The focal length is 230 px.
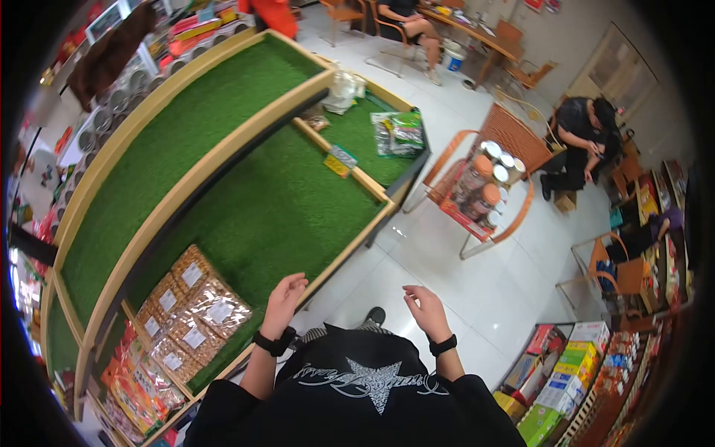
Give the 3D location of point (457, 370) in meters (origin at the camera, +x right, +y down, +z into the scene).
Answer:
(0.203, 0.303, 0.348)

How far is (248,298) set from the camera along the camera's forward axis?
0.731 m

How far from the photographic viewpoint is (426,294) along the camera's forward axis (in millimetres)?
435

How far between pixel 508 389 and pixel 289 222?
5.906ft

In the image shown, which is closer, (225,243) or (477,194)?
(225,243)

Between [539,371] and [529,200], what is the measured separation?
1.249 meters

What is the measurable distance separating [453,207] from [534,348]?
4.417 feet

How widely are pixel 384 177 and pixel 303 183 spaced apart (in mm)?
359

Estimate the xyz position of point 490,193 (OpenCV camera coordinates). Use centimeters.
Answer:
(61.0, -11.4, 89.7)

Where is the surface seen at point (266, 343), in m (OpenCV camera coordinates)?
(-0.158, 0.222, 0.340)

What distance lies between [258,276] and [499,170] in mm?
1130

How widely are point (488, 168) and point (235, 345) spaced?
1.260 m

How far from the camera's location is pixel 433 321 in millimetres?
402

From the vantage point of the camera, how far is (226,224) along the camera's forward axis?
0.791 m

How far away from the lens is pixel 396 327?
133.9cm

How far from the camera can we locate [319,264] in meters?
0.804

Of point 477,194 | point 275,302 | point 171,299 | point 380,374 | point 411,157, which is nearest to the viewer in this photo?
point 380,374

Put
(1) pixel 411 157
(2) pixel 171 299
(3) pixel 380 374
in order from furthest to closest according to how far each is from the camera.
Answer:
(1) pixel 411 157 > (2) pixel 171 299 > (3) pixel 380 374

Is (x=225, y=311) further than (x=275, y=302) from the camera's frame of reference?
Yes

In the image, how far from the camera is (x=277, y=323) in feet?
1.178

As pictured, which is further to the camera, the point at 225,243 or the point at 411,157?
the point at 411,157

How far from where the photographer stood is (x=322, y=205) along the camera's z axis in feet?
2.848

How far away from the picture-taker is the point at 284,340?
0.392m
